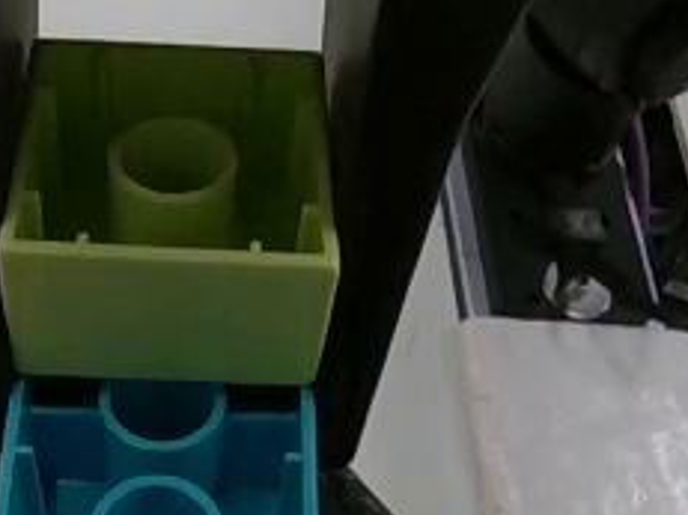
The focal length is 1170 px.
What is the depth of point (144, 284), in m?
0.112
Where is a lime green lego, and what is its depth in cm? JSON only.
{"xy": [171, 242], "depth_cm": 11.9}
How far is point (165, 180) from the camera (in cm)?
12.4
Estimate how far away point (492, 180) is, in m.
0.505
